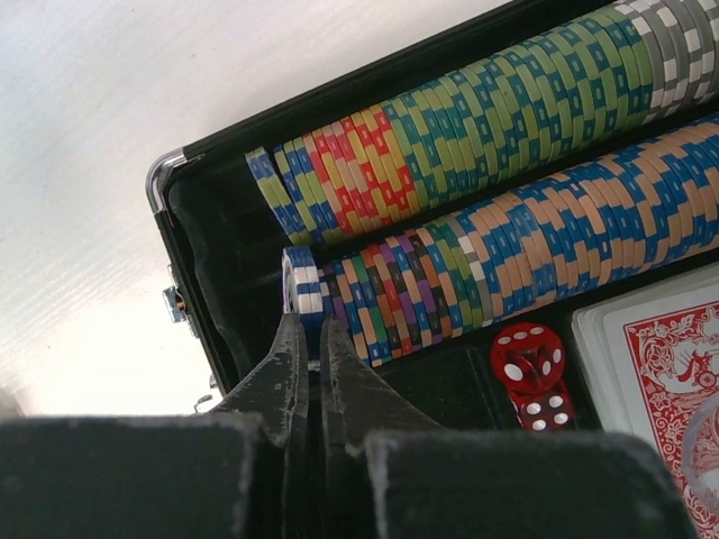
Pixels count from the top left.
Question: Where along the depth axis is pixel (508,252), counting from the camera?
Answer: 14.8 cm

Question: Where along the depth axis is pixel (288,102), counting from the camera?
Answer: 16.3 cm

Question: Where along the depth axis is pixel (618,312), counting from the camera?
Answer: 16.3 cm

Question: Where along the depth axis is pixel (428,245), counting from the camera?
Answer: 15.5 cm

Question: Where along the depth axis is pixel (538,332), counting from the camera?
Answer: 16.5 cm

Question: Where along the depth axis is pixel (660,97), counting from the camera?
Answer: 14.9 cm

